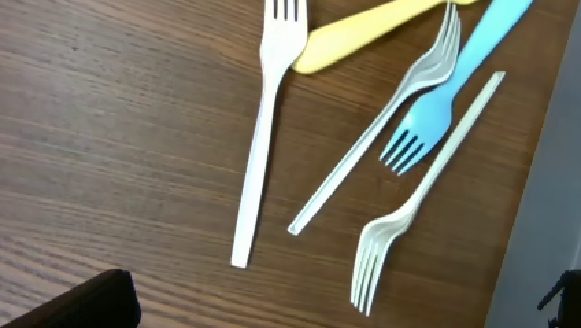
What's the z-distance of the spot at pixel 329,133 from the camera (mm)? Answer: about 258 millimeters
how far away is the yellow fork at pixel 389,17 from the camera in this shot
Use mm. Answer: about 251 millimeters
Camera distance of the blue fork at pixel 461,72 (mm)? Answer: about 260 millimeters
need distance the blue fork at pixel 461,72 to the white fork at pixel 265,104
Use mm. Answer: about 121 millimeters
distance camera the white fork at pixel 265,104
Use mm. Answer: about 252 millimeters
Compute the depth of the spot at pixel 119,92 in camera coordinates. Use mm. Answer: about 251 millimeters
